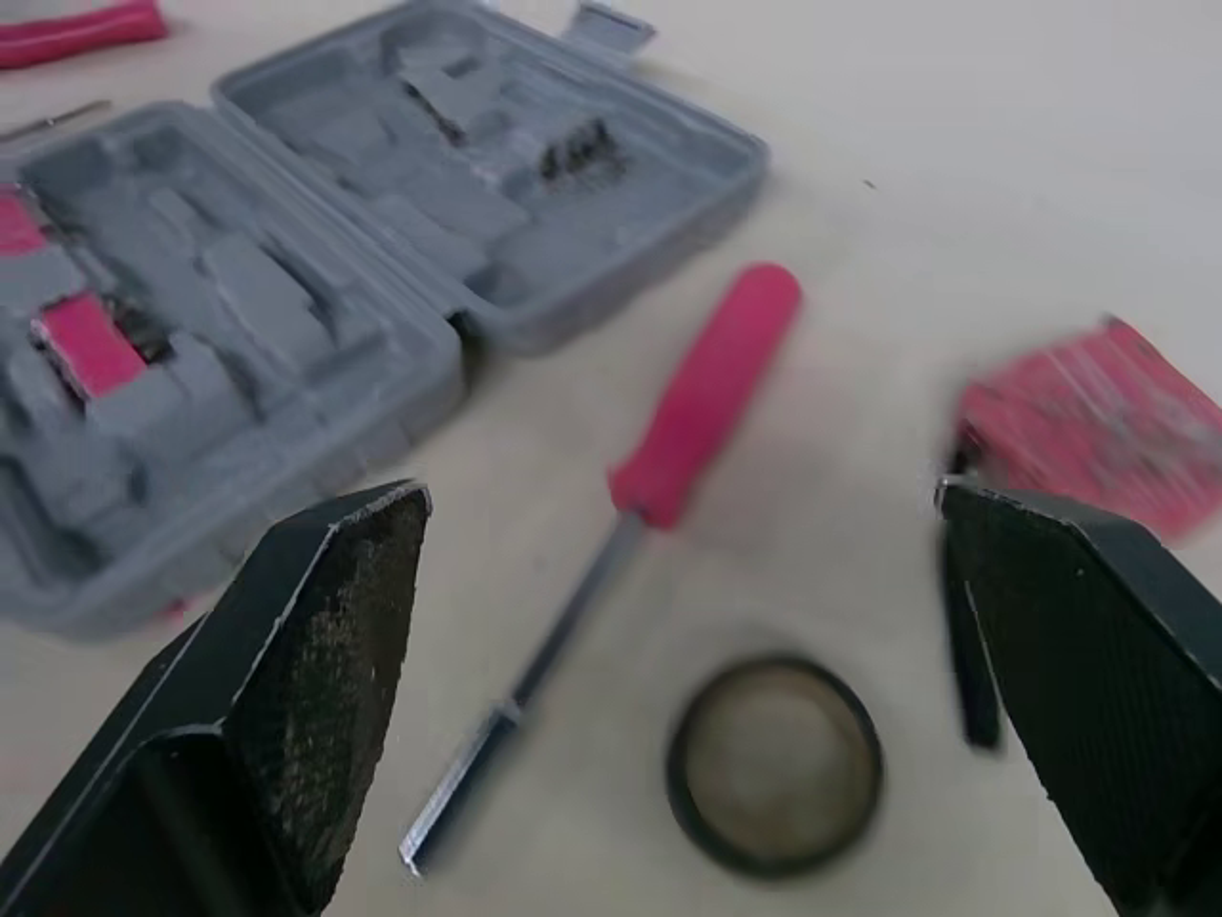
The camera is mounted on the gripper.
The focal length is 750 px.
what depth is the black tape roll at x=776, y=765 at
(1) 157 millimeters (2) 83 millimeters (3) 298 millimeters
(1)
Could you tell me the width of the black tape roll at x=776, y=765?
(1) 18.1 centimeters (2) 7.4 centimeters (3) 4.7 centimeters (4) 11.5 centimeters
(3)
